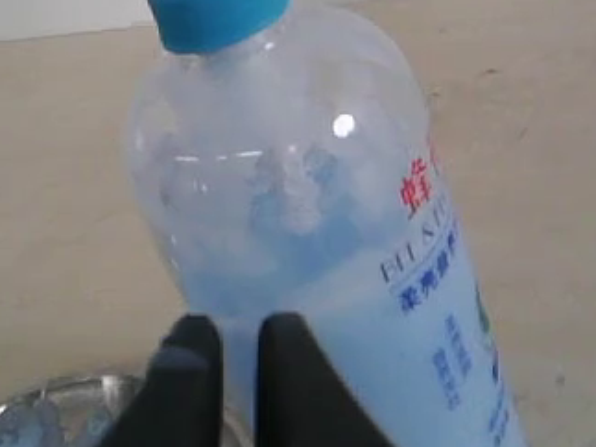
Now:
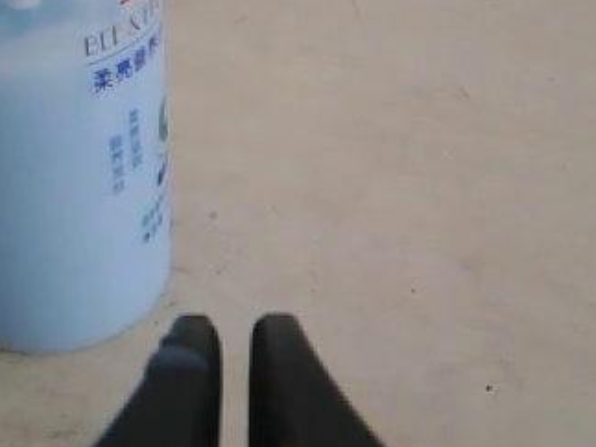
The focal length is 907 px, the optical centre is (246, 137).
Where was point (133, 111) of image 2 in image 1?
[449, 318]
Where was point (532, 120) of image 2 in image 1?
out of view
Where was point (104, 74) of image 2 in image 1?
[409, 294]
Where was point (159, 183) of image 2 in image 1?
[496, 379]
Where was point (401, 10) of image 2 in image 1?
out of view
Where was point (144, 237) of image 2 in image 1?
[495, 442]
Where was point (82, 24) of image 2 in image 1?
[373, 251]
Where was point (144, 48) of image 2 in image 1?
[444, 251]
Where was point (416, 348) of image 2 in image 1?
out of view
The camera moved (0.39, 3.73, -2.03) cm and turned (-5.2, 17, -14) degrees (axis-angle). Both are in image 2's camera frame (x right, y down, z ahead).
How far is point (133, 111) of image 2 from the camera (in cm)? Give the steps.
In image 1: (449, 318)
Lens distortion: small
Without the rotation = (449, 318) rotated by (5.2, -17, 14) degrees = (140, 242)
Parallax in y = 242 − 111 = 131 px
Pixels from centre = 242 − 137 = 105 px
Depth = (focal length × move down − pixels from centre × move ahead) ÷ parallax = (907 × 3.73 − 105 × (-2.03)) ÷ 131 = (3383.11 − (-213.15)) ÷ 131 = 3596.26 ÷ 131 = 27.5 cm
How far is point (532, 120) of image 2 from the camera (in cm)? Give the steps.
In image 1: out of view, so can't triangulate
Depth ≈ 43.1 cm
